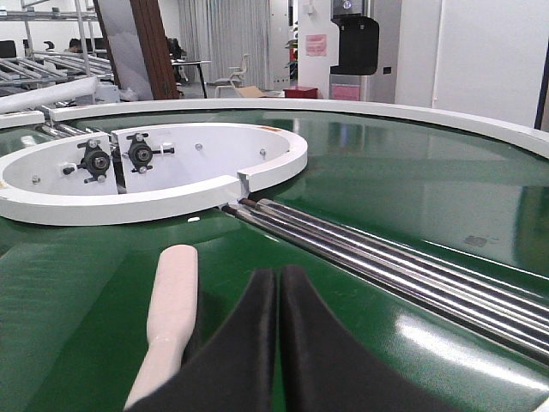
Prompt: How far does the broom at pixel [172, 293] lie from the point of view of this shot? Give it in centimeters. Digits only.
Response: 34.8

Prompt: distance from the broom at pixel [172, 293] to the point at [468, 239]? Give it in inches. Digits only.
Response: 15.3

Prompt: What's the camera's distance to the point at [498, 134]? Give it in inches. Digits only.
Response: 40.5

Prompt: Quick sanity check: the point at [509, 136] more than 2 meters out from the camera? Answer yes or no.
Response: no

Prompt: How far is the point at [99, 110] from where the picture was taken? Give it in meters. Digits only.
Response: 1.537

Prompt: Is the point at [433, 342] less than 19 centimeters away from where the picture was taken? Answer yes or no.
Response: no

